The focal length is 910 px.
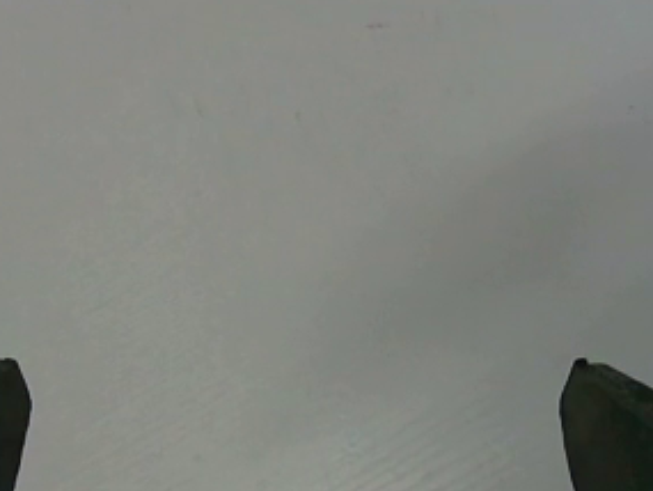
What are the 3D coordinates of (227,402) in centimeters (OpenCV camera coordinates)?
(-4.0, 6.3, 35.9)

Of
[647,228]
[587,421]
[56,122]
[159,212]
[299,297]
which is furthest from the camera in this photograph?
[56,122]

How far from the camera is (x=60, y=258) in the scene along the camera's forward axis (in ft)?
1.317

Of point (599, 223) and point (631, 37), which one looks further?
point (631, 37)

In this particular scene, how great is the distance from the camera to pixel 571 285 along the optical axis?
0.340 meters

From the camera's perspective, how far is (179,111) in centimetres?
41.2

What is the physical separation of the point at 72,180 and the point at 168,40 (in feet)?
0.265

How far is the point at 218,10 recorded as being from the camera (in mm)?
427

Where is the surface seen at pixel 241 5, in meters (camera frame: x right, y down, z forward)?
(-0.040, -0.112, 0.424)

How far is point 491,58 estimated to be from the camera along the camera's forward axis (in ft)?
1.251

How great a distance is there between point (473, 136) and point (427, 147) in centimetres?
1.9

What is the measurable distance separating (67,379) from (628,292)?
0.229 meters

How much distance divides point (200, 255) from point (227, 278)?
1.7 centimetres

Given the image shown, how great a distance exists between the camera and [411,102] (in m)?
0.384

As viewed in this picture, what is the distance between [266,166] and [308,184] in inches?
0.84

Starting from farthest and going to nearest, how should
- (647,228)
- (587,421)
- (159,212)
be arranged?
(159,212) → (647,228) → (587,421)

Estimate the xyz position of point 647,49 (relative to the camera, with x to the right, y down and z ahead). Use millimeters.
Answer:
(127, -78, 365)

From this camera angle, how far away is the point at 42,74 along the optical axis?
17.37 inches

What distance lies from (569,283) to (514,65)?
0.317 feet

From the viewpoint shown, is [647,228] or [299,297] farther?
[299,297]

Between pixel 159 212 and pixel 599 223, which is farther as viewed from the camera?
pixel 159 212

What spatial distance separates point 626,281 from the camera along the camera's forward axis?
336 mm

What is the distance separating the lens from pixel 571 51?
1.225 ft
